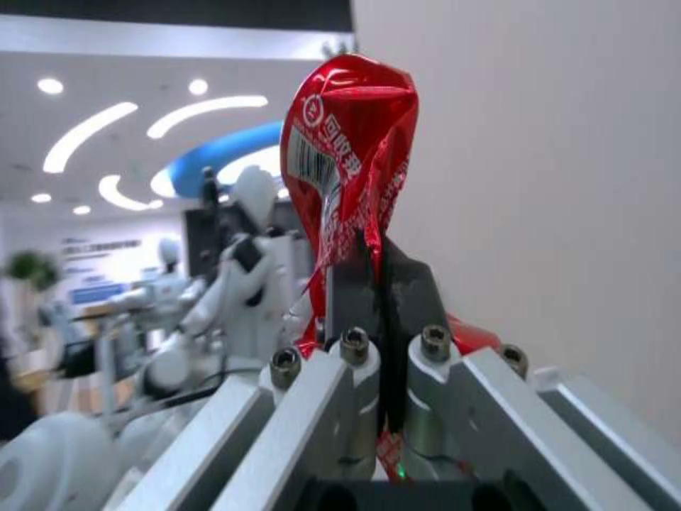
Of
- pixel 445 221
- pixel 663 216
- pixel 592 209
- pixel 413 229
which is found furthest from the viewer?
pixel 413 229

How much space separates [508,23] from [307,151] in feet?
3.50

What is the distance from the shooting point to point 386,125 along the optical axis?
0.428 ft

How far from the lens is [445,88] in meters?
1.30

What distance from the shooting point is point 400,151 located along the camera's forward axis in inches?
5.23

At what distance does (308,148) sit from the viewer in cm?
14.1

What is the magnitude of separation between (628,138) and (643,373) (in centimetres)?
36.9

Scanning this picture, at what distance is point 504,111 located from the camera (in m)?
1.02

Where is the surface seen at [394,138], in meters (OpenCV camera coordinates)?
(0.020, -0.033, 0.131)

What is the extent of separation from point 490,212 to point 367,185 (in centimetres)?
110.7

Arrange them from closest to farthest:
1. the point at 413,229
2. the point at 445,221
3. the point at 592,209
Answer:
the point at 592,209 → the point at 445,221 → the point at 413,229

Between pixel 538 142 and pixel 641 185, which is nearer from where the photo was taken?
pixel 641 185

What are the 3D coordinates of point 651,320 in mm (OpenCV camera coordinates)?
(626, 98, 693)

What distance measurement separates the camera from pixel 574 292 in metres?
0.85

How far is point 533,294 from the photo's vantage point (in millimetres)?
986

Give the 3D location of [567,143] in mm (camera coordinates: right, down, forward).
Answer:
(548, -203, 830)

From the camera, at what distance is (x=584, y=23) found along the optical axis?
76.3 cm

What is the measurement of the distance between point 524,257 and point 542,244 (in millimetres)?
73

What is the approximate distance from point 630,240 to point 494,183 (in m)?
0.42

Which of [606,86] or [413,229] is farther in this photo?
[413,229]

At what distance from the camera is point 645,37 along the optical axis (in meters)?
0.65

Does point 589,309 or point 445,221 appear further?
point 445,221

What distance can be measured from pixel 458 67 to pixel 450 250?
50.9cm
